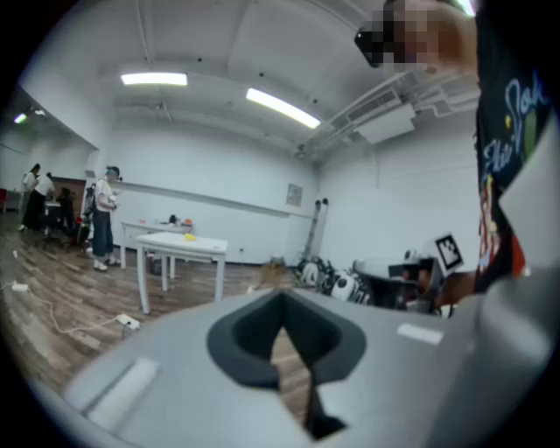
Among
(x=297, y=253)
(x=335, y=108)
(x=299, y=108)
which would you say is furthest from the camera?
(x=297, y=253)

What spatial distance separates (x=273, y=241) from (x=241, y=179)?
1680 mm

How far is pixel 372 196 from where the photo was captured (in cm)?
217.0

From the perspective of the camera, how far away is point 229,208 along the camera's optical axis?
2.872 meters

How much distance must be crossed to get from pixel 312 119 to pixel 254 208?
2.202 metres

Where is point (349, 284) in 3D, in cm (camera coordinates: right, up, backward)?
(103.7, -92.3, -176.4)

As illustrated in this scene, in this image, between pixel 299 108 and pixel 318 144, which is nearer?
pixel 299 108

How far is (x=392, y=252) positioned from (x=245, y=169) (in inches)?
130.51

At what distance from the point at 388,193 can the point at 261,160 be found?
2.780m

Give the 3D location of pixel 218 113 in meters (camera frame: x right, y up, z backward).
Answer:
(-1.296, 2.299, -2.108)

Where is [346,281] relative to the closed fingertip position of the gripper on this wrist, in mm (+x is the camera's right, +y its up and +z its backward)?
(999, -836, -1720)

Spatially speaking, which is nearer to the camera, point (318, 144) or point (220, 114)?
point (220, 114)

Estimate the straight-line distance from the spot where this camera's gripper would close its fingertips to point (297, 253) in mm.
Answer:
3604

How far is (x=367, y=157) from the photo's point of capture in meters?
2.295

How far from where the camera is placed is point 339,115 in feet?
5.540

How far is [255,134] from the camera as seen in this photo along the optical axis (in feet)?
8.978

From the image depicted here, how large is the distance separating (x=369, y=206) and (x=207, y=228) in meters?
3.349

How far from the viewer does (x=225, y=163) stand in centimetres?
267.9

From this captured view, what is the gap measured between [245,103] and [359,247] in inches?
141.39

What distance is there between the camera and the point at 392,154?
1798mm

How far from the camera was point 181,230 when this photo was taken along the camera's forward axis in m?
1.872

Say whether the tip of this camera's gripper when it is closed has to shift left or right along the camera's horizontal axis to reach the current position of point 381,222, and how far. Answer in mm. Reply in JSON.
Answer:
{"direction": "right", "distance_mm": 1721}

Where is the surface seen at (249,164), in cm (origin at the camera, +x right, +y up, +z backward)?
(-73.0, 138.9, -290.5)

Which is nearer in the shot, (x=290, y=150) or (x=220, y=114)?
(x=220, y=114)

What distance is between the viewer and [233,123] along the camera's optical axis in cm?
239.5

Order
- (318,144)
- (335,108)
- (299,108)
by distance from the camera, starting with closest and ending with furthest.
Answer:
(299,108), (335,108), (318,144)

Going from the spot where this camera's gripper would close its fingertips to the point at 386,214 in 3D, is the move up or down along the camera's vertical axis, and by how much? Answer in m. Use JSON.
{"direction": "up", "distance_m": 0.209}
